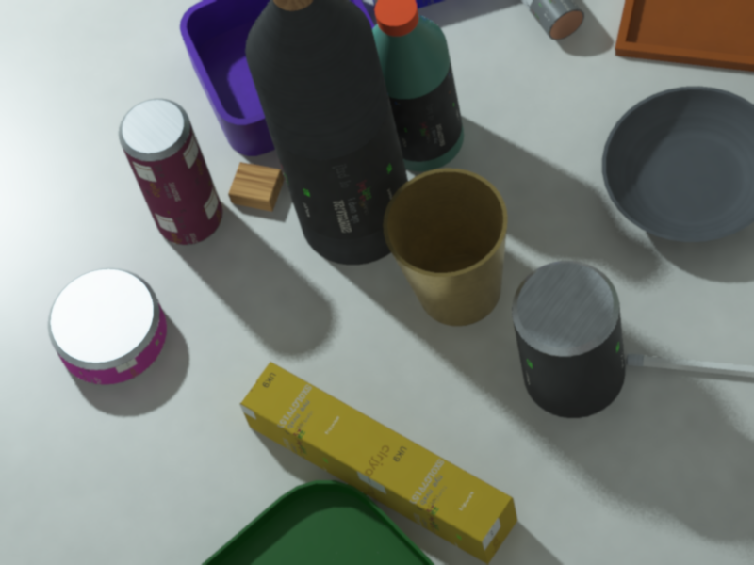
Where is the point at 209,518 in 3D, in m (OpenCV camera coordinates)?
(-0.121, 0.170, 1.694)

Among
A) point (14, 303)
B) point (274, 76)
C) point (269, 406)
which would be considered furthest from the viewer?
point (14, 303)

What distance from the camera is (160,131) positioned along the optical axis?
1.696m

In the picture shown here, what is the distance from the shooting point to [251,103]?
1.855 m

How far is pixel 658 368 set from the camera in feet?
5.586

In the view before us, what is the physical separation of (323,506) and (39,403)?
0.237 m

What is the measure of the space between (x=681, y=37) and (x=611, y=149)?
0.128m

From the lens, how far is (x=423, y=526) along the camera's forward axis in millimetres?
1666

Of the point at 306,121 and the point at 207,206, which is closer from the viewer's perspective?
the point at 306,121

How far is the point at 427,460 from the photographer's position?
1.646m

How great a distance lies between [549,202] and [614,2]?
18.8 cm

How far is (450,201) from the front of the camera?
5.619ft

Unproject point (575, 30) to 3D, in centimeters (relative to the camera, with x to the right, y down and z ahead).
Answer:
(15.6, -19.8, 184.7)

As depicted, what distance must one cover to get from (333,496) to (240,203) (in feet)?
0.851

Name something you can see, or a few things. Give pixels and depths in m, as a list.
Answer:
- block [255,186]: 1.802 m

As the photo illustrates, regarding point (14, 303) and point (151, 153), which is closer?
point (151, 153)

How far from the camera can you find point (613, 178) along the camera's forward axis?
1758 mm

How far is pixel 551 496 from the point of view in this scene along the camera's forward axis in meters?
1.666
